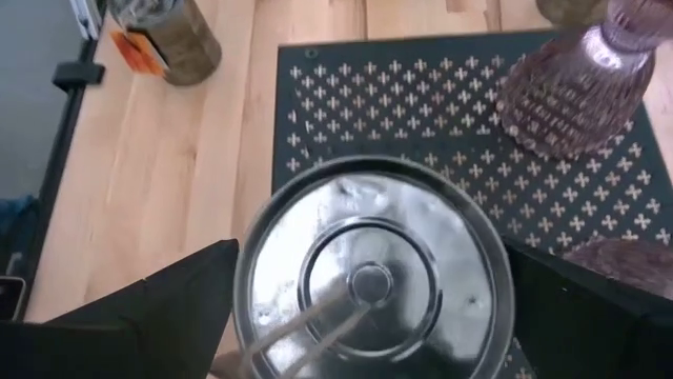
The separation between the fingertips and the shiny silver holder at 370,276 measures 0.5 inches.
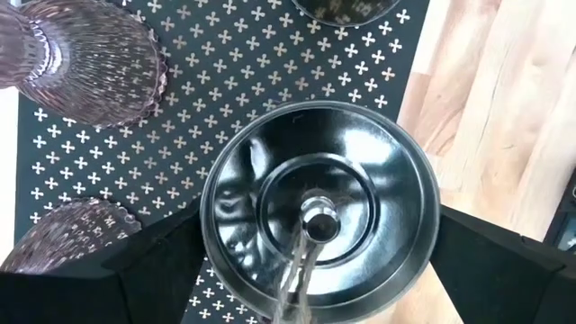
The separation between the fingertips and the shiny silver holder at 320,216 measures 0.9 inches.
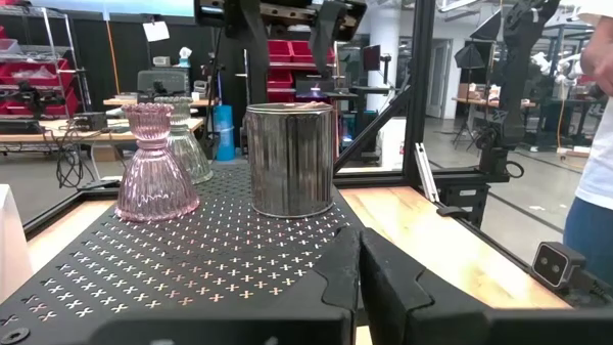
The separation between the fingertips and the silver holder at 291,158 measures 6.5 inches.
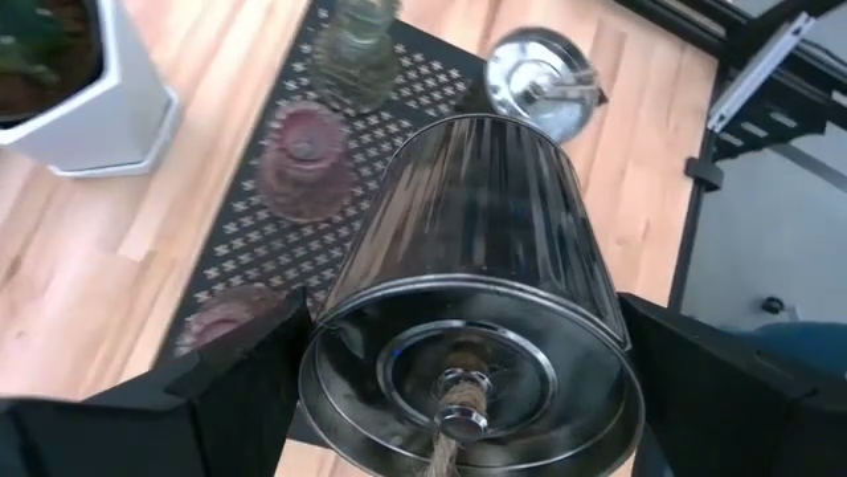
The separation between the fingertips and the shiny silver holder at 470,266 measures 1.4 inches.
